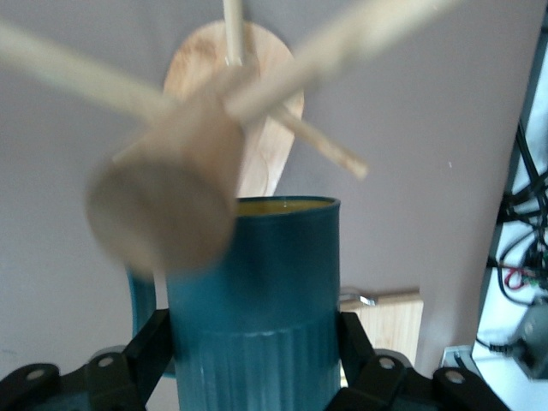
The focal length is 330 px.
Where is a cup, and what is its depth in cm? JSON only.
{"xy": [253, 316], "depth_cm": 11.2}
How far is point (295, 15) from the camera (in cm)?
29.3
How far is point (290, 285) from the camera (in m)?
0.114
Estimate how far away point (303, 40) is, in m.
0.303
